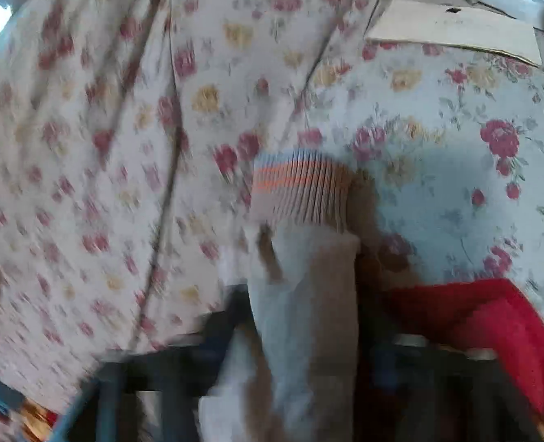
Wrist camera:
(1) How far back from the lens is pixel column 301, row 392?
Solution: 6.6 cm
(2) How far back from the lens is pixel column 112, row 347?
Solution: 28.7 cm
(3) How far back from the lens is pixel column 204, row 210?
Solution: 23.6 cm
(4) How far back from the lens is pixel column 115, row 236?
Solution: 24.6 cm
(5) How far back from the lens is pixel column 422, row 140?
Solution: 12.2 cm
(6) How far back from the lens is pixel column 173, row 92?
Solution: 20.5 cm
(7) How far back from the lens is pixel column 454, row 361?
Solution: 4.8 cm
(8) How far off is pixel column 454, row 361 from pixel column 301, row 392?
Solution: 4.8 cm
